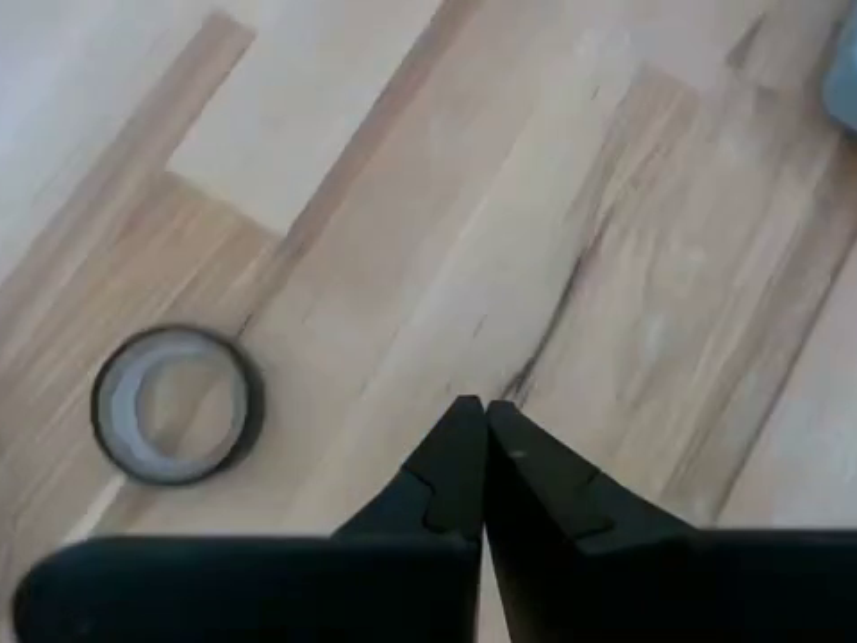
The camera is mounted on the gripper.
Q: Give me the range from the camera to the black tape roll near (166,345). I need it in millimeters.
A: 166 millimeters.
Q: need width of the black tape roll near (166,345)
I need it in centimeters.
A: 4.6 centimeters.
